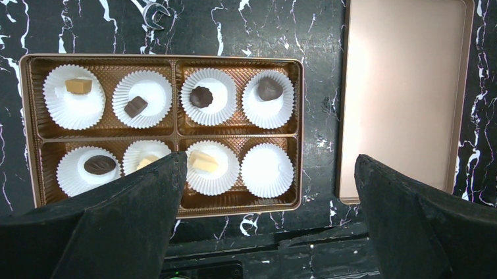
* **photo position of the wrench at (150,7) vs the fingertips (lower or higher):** higher
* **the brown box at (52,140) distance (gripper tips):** 0.314m
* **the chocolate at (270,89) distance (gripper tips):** 0.247m
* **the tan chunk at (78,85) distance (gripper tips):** 0.316m
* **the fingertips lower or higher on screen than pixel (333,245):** higher
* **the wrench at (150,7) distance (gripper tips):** 0.319m
